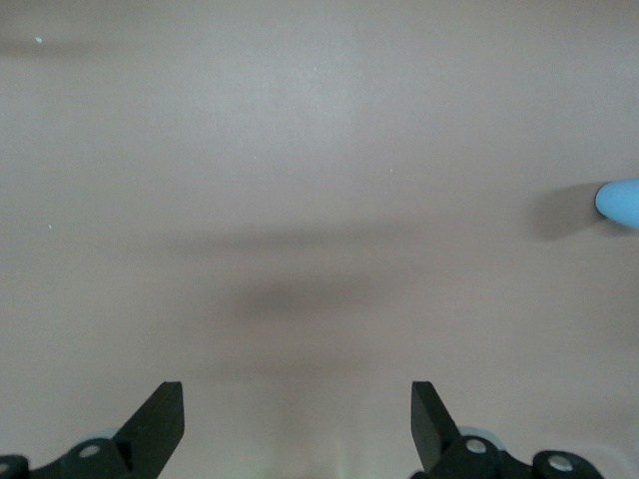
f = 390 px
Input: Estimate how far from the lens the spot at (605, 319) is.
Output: The camera is 0.640m from the spot at (605, 319).
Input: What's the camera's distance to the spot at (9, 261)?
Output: Maybe 0.552m.
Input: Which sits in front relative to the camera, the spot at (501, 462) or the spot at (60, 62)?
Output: The spot at (501, 462) is closer to the camera.
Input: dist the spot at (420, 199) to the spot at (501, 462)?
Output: 0.497m
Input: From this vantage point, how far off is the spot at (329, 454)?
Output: The camera is 0.666m from the spot at (329, 454).
